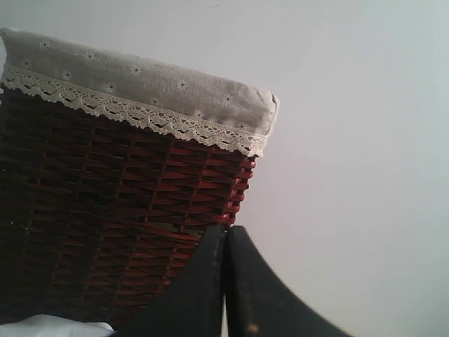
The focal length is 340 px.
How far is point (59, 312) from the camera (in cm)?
42.0
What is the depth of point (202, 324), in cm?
6.4
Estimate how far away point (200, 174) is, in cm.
38.2
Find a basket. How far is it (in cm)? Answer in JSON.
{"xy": [106, 211], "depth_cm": 39.3}
